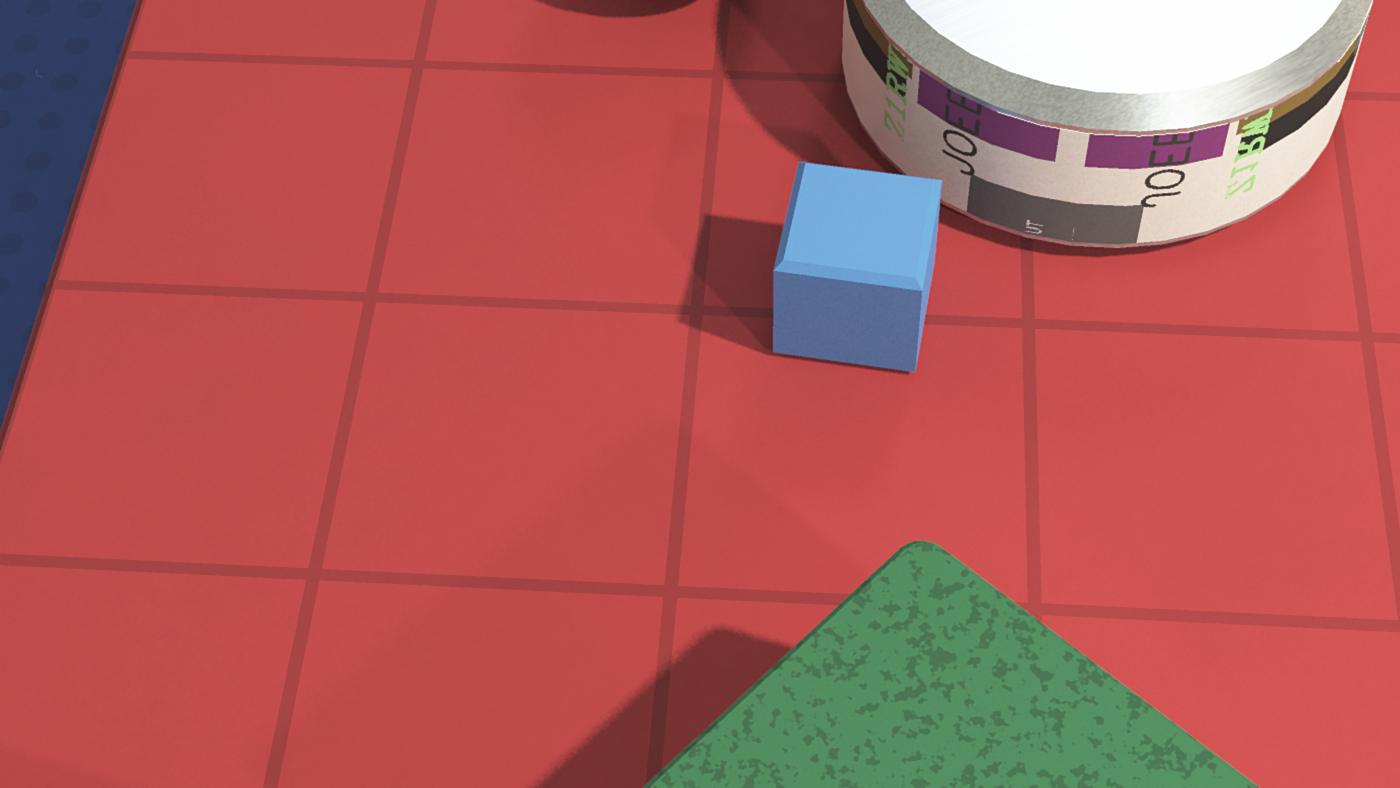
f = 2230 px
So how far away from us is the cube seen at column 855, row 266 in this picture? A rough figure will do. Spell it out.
Thirty-three centimetres.
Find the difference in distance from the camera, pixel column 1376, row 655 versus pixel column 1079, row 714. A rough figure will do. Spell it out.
Five centimetres.
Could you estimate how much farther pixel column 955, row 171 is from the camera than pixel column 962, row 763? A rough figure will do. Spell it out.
Nine centimetres.
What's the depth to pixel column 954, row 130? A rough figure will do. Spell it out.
Thirty-five centimetres.
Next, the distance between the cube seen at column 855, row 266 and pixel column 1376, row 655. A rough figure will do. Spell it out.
Nine centimetres.
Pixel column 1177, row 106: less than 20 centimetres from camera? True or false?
False.
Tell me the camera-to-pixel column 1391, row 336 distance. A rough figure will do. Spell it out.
Thirty-five centimetres.
